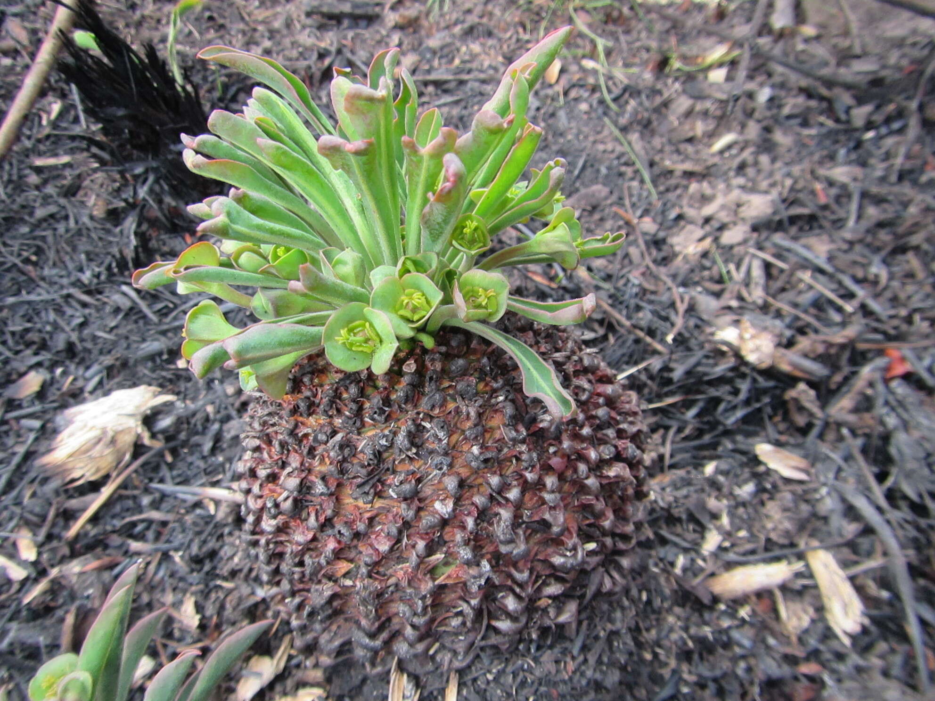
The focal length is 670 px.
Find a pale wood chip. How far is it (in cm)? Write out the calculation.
Pixel: (751, 579)
Edge pixels: (708, 588), (804, 566)
Size in pixels = √((804 - 708)² + (588 - 566)²) = 98 px
Actual size ≈ 3.0 cm
Distance from the camera = focal length × actual size / size in pixels = 670 × 3.0 / 98 = 20.5 cm
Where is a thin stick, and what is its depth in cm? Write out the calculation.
Pixel: (897, 576)
Edge pixels: (846, 484), (927, 692)
Size in pixels = √((927 - 846)² + (692 - 484)²) = 223 px
Actual size ≈ 6.6 cm
Distance from the camera = focal length × actual size / size in pixels = 670 × 6.6 / 223 = 19.8 cm
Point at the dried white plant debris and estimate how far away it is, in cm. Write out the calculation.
Pixel: (102, 435)
Edge pixels: (50, 474), (161, 390)
Size in pixels = √((161 - 50)² + (474 - 390)²) = 139 px
Actual size ≈ 4.6 cm
Distance from the camera = focal length × actual size / size in pixels = 670 × 4.6 / 139 = 22.2 cm
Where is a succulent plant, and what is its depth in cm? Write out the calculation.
Pixel: (405, 364)
Edge pixels: (340, 70), (475, 649)
Size in pixels = √((475 - 340)² + (649 - 70)²) = 595 px
Actual size ≈ 13.4 cm
Distance from the camera = focal length × actual size / size in pixels = 670 × 13.4 / 595 = 15.1 cm
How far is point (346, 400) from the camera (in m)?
0.15
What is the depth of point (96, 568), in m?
0.20
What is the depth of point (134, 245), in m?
0.26
